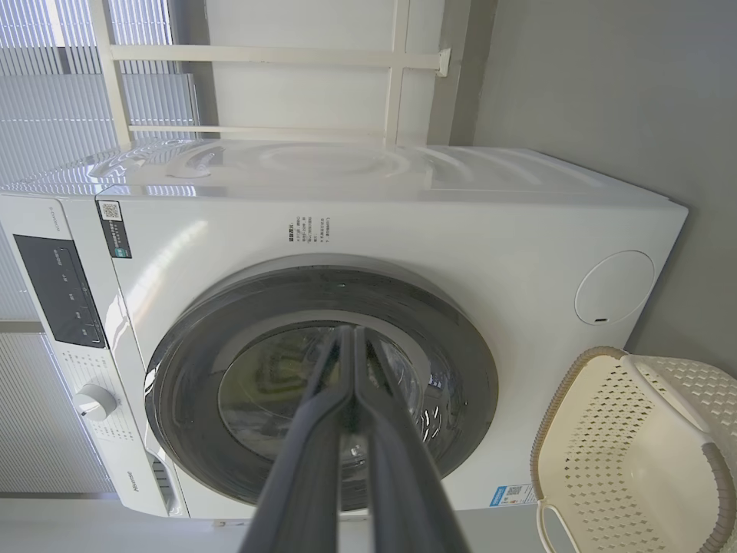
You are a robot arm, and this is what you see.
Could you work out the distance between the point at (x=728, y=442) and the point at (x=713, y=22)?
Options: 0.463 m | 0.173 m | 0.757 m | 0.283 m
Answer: 0.463 m
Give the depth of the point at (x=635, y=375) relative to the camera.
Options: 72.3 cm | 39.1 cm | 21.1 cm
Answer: 39.1 cm
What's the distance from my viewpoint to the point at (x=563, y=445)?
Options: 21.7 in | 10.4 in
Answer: 21.7 in
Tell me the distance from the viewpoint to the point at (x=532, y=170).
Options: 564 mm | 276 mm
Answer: 564 mm
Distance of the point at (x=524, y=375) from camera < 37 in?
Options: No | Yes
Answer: Yes
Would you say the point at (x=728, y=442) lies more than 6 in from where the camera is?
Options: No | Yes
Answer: Yes
